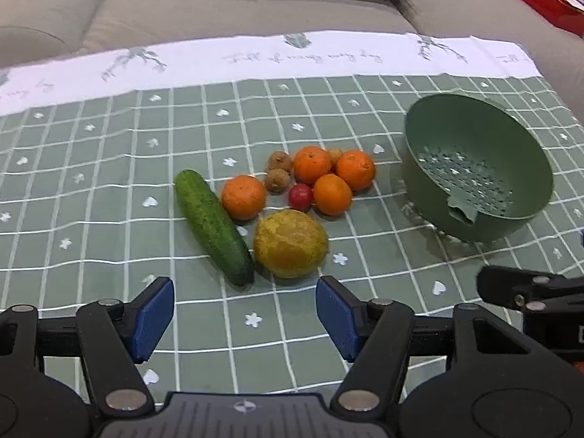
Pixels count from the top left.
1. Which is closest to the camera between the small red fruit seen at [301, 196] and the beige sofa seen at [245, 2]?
The small red fruit
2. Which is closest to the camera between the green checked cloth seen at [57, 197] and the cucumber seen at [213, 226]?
The cucumber
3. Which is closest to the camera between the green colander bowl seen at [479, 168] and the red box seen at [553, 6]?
The green colander bowl
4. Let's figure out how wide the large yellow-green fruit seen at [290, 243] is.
Approximately 6.7 centimeters
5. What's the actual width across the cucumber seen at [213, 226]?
Approximately 3.8 centimeters
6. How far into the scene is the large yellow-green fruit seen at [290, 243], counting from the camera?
Approximately 32.9 centimeters
